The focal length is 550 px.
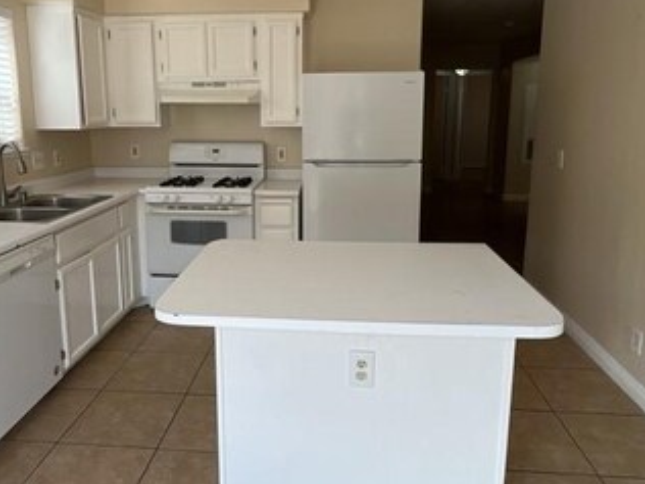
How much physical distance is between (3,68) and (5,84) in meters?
0.10

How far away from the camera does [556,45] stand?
3767 millimetres

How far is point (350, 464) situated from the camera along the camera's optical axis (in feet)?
5.96

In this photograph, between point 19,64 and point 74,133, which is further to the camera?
point 74,133

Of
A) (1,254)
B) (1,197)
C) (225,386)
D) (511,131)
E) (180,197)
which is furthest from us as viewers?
(511,131)

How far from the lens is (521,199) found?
8558mm

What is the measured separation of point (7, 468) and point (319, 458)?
1355 millimetres

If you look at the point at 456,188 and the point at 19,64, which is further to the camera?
the point at 456,188

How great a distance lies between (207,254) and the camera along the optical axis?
214cm

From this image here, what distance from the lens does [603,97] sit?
10.2 ft

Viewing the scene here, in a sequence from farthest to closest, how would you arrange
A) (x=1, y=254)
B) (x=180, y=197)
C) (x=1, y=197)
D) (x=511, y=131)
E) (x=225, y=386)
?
(x=511, y=131), (x=180, y=197), (x=1, y=197), (x=1, y=254), (x=225, y=386)

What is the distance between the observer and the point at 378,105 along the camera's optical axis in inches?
141

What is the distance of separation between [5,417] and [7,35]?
2.25 m

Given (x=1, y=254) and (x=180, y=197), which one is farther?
(x=180, y=197)

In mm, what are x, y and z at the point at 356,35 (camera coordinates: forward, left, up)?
(4095, -240, 1571)

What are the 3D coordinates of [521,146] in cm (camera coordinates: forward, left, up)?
(814, -285, 142)

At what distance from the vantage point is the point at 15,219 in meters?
2.96

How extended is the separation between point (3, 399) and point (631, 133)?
3157 mm

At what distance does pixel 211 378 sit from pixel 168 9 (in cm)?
253

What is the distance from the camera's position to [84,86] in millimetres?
3457

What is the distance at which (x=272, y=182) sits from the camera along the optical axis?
412 centimetres

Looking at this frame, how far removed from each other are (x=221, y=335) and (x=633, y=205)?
2182mm

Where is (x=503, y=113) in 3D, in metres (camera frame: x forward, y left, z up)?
(8.59, -2.75, 2.01)
